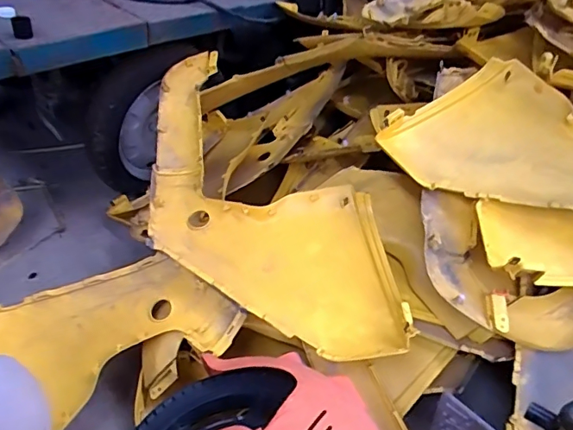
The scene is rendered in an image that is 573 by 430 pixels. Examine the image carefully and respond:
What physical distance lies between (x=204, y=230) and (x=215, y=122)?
583 mm

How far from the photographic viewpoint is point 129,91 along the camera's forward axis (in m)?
1.17

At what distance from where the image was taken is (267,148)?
1.34 meters

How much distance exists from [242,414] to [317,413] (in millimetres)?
184

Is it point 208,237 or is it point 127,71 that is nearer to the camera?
point 208,237

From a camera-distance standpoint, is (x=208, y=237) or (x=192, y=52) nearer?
(x=208, y=237)

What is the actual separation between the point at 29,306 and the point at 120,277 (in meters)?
0.20

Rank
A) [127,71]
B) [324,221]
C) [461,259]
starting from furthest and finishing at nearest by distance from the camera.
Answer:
[127,71] → [324,221] → [461,259]

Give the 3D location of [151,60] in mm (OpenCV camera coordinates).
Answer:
(-319, -364, 1131)

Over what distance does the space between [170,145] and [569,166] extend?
2.656 ft

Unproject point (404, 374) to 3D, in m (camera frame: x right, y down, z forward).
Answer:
(0.214, 0.291, 0.902)

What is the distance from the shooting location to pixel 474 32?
122.1cm

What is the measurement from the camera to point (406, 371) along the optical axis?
35.58 inches

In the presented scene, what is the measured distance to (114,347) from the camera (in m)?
0.86

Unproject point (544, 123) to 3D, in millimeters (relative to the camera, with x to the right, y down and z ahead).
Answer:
(493, -176, 960)

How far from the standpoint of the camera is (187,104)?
1177 millimetres

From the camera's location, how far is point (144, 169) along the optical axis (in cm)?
136.2

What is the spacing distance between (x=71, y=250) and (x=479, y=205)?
95.3 cm

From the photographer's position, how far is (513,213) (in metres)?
0.89

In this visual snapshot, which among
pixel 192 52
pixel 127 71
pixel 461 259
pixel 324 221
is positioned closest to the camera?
pixel 461 259

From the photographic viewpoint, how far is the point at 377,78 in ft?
4.79

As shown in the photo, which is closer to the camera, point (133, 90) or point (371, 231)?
point (371, 231)

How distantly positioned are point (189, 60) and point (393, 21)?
1.702 feet
